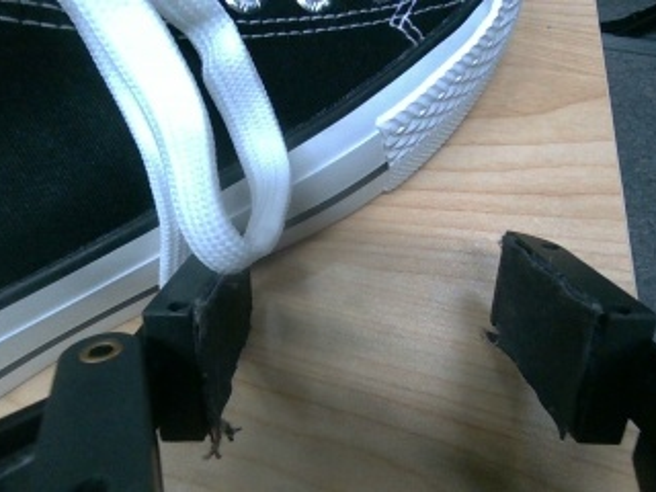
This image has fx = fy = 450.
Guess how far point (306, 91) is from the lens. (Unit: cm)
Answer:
About 14.2 cm
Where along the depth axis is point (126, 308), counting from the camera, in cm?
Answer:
About 13.7 cm
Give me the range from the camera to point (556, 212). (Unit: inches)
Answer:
About 5.9 in
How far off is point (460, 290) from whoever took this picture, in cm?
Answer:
About 14.1 cm
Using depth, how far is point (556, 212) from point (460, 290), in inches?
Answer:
About 1.7 in
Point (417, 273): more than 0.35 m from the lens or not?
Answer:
No
